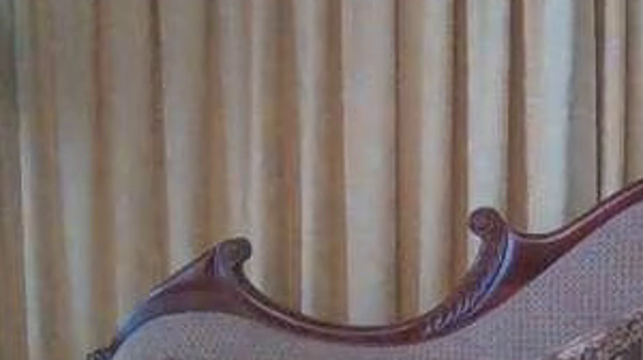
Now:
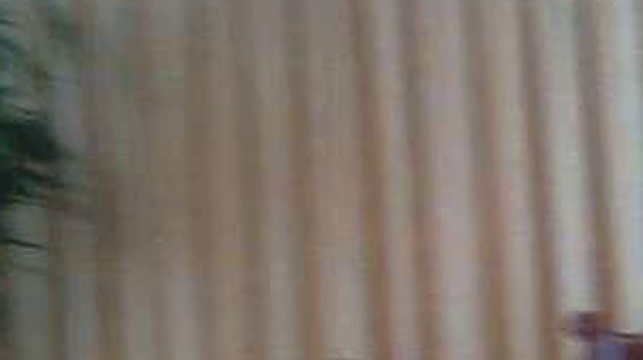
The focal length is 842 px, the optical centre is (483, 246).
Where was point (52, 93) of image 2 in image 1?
out of view
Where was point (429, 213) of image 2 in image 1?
[340, 94]
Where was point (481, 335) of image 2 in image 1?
[385, 224]
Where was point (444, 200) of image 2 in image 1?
[356, 81]
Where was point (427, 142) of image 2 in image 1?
[342, 18]
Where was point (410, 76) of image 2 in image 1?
out of view
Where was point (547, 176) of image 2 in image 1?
[465, 66]
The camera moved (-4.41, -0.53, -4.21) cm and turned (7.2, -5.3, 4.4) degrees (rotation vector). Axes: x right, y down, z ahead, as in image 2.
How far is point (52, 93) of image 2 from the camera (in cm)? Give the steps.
Same point in image 1: out of view, so can't triangulate
Depth ≈ 263.9 cm
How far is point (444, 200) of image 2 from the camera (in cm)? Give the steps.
Same point in image 1: (356, 81)
Lens distortion: small
Corrected for the turn = (356, 81) rotated by (-7.2, 5.3, -4.4) degrees = (428, 197)
Parallax in x = 428 - 444 = -16 px
Pixels from centre = 428 - 483 = -55 px
Depth = (focal length · move right - pixels from centre · move ahead) / parallax = (842 · (-4.41) - (-55) · (-4.21)) / (-16) = (-3713.22 - 231.55) / (-16) = -3944.77 / (-16) = 246.5 cm
